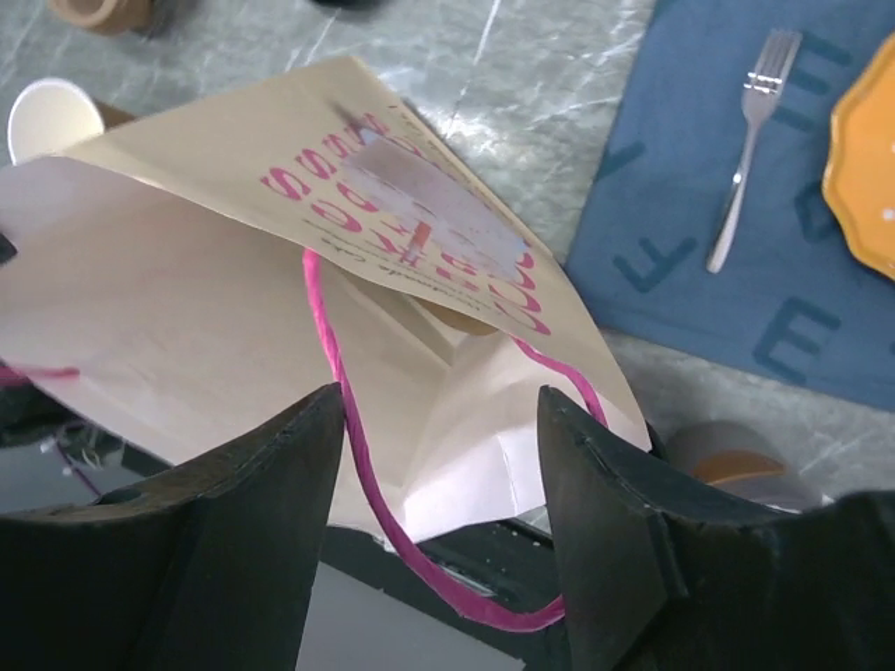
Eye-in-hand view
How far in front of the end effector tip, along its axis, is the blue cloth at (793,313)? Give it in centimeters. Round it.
19 cm
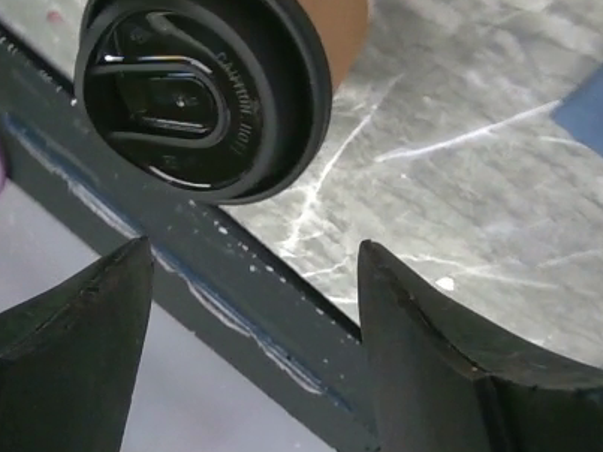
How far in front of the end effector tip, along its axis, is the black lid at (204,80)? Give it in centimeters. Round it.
5 cm
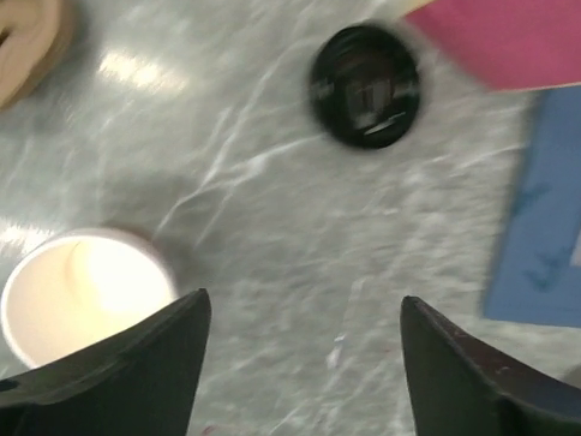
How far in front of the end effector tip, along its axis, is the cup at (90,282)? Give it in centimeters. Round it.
11 cm
